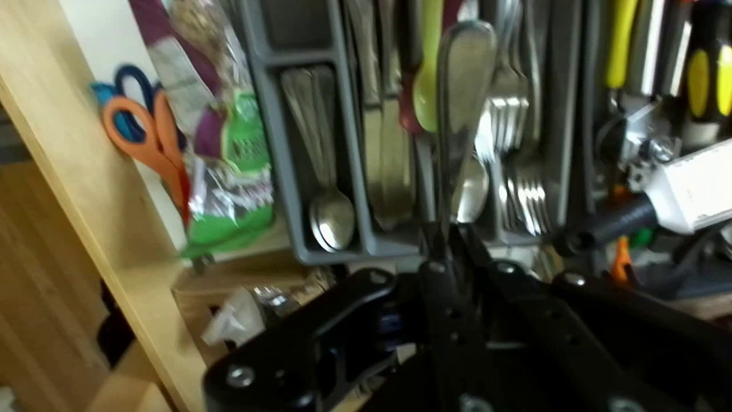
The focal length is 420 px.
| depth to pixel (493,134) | 36.4 centimetres |
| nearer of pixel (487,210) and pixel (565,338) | Pixel (565,338) |
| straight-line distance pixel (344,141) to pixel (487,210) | 14.7 centimetres |
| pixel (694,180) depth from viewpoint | 36.1 centimetres |
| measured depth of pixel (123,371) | 41.7 centimetres |
